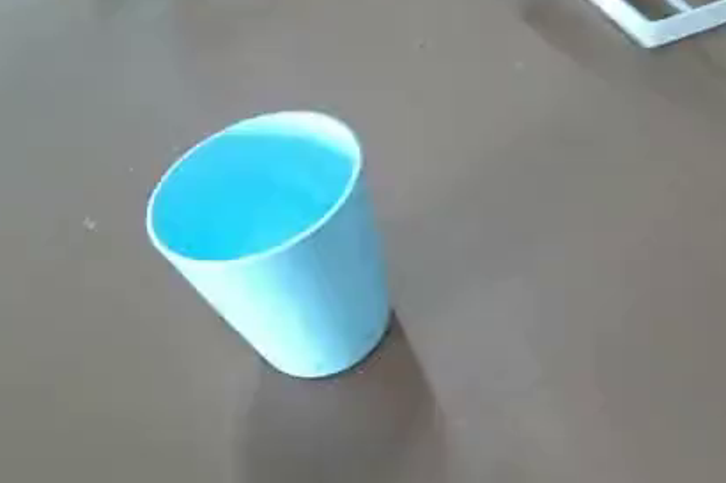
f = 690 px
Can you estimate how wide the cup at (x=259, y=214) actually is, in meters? roughly 0.097 meters
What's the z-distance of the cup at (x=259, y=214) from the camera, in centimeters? Depth: 27.5 centimeters.
